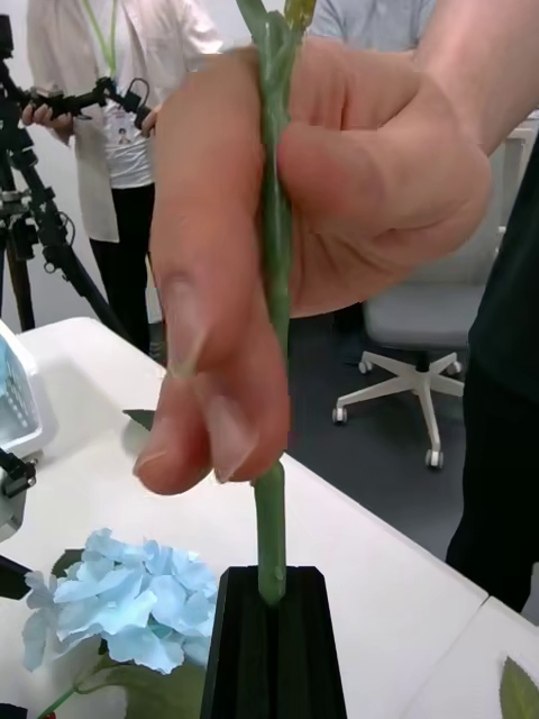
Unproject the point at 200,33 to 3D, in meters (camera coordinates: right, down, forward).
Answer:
(-0.176, -0.912, 1.213)

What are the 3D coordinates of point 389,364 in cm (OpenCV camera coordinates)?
(53.9, 1.5, 190.4)

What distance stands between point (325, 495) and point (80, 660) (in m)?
0.267

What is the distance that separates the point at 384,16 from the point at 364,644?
186.6 centimetres

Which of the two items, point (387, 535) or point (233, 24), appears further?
point (233, 24)

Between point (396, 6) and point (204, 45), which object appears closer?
point (204, 45)

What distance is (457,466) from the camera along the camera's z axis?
1.527 meters

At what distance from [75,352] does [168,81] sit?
35.73 inches

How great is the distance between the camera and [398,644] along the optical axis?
0.344 m

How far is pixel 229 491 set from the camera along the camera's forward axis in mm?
493

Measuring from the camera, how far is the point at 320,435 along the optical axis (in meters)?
1.709

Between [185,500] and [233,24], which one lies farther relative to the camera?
[233,24]

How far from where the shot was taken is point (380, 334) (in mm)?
1444

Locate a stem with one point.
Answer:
(273, 225)

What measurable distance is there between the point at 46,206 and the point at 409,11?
1438 mm

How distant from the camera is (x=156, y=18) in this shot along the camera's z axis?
46.51 inches

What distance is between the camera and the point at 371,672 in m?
0.328

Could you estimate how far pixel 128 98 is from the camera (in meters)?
1.186
